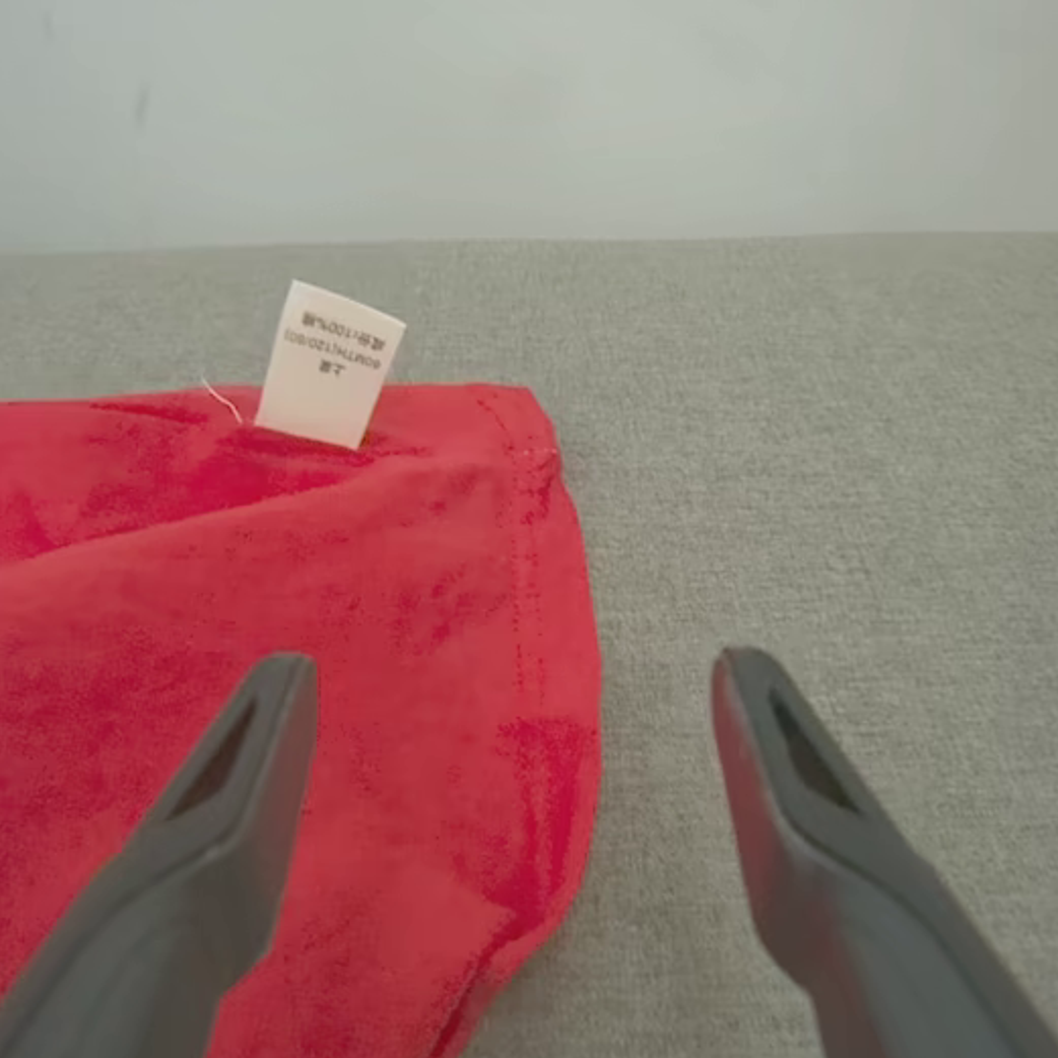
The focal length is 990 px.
width of the white care label @ (x=332, y=340) in scene (inches): 0.9
the white care label @ (x=332, y=340) distance from lens (inches): 8.4
